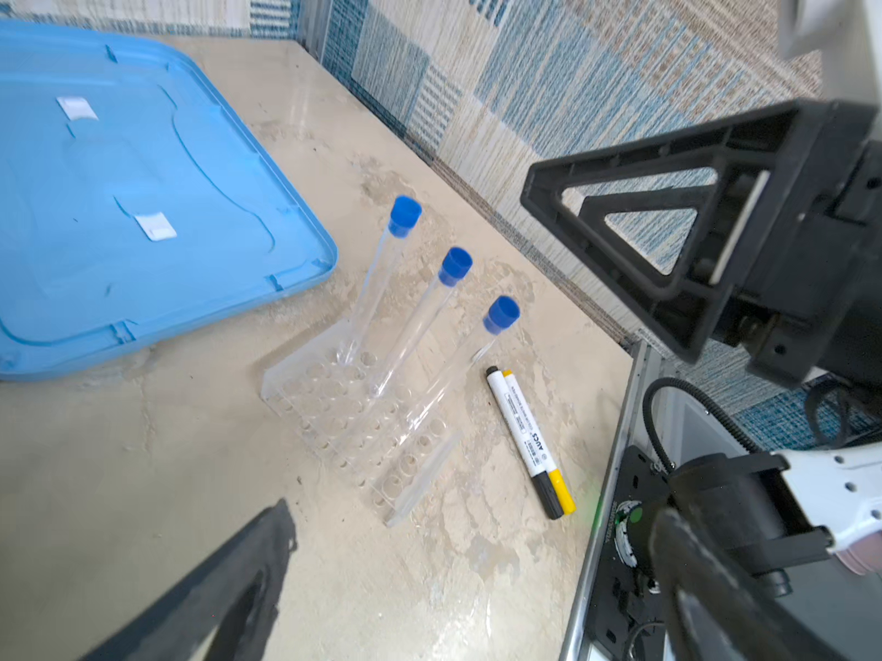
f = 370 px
**From this camera angle, which side of the tube seen at [457, 263] should you search to find the blue lid seen at [141, 226]: right or left?
1: left 2: right**
1

**To nudge the blue lid seen at [141, 226] with the gripper, which way should the gripper head, right or left, from the camera's view?
1: left 2: right**
1

